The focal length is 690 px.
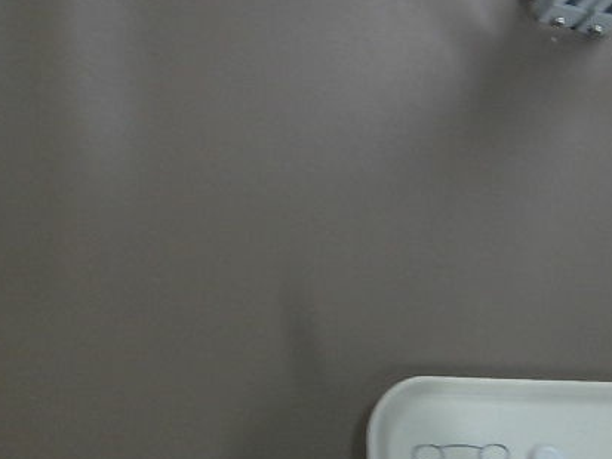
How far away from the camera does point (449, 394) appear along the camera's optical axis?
383mm

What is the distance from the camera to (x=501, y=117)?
1.508 ft

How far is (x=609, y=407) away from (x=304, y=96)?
0.268 metres

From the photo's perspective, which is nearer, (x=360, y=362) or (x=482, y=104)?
(x=360, y=362)

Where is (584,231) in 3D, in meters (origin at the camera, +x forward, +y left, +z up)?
(0.449, -0.186, -0.001)

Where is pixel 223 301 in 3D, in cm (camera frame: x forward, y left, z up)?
(37.1, 4.4, -3.8)

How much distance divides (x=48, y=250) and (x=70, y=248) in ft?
0.034

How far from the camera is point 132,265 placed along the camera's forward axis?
0.365m

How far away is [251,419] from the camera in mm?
355

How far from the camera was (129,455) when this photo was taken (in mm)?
336

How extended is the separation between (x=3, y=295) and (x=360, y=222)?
19.2 centimetres

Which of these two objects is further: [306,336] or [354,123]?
[354,123]

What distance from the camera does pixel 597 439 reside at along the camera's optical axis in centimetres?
40.0

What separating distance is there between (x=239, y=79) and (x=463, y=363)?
21.4 centimetres

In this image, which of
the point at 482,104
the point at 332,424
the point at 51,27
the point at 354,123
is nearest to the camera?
the point at 332,424

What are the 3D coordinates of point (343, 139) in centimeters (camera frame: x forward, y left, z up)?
(42.2, -2.3, 5.5)

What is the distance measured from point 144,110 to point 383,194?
0.477ft

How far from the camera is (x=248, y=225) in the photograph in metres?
0.388

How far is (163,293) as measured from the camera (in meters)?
0.365

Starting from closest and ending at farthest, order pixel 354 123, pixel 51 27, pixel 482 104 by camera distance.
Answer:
pixel 51 27 → pixel 354 123 → pixel 482 104

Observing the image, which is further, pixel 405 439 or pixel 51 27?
pixel 51 27

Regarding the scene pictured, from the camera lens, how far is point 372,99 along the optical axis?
43.7 centimetres

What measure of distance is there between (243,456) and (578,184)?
0.285m
